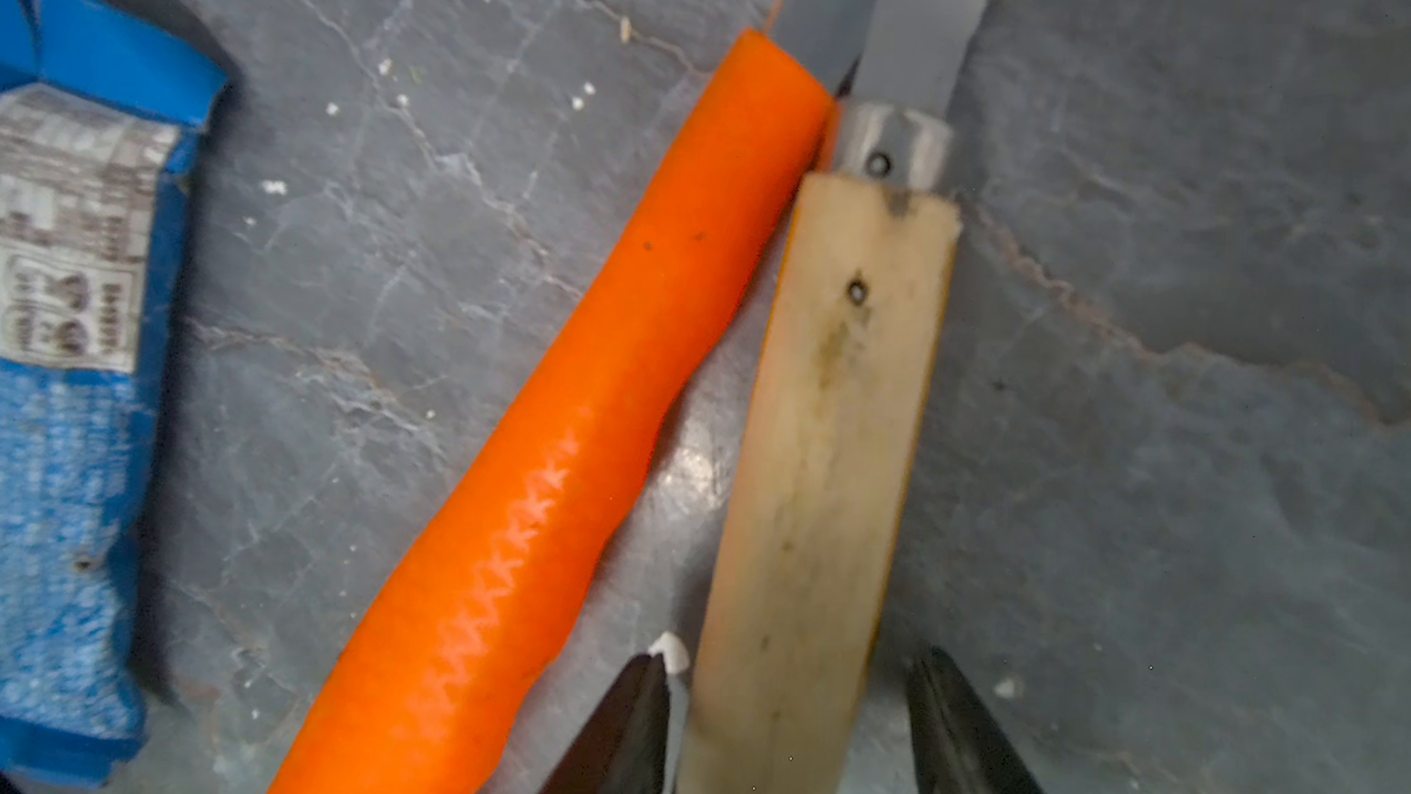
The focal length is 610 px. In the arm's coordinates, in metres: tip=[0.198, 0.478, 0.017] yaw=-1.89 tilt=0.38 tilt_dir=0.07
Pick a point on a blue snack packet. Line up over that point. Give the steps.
Blue snack packet: at (74, 100)
Going straight down, the gripper lands at: (799, 669)
Offset right in the image ≈ -0.111 m
Offset up in the image ≈ 0.083 m
Image right, in the arm's axes = (cos(yaw), sin(yaw)) = (cos(-1.89), sin(-1.89)) = (-0.314, -0.949)
Image up, in the arm's axes = (-sin(yaw), cos(yaw)) = (0.949, -0.314)
Move = offset right * image right + offset up * image up = -0.111 * (-0.314, -0.949) + 0.083 * (0.949, -0.314) = (0.114, 0.079) m
Goal = tip + move = (0.198, 0.478) + (0.114, 0.079) = (0.312, 0.557) m
Distance to move = sqrt(0.114^2 + 0.079^2) = 0.139 m
Lined up before moving (within 0.02 m)? 0.139 >= 0.02, so no
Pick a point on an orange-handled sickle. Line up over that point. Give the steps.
Orange-handled sickle: at (469, 621)
Going straight down, the gripper lands at: (799, 669)
Offset right in the image ≈ -0.046 m
Offset up in the image ≈ 0.013 m
Image right, in the arm's axes = (cos(yaw), sin(yaw)) = (cos(-1.89), sin(-1.89)) = (-0.314, -0.949)
Image up, in the arm's axes = (-sin(yaw), cos(yaw)) = (0.949, -0.314)
Move = offset right * image right + offset up * image up = -0.046 * (-0.314, -0.949) + 0.013 * (0.949, -0.314) = (0.027, 0.040) m
Goal = tip + move = (0.198, 0.478) + (0.027, 0.040) = (0.225, 0.518) m
Distance to move = sqrt(0.027^2 + 0.040^2) = 0.048 m
Lined up before moving (within 0.02 m)? 0.048 >= 0.02, so no
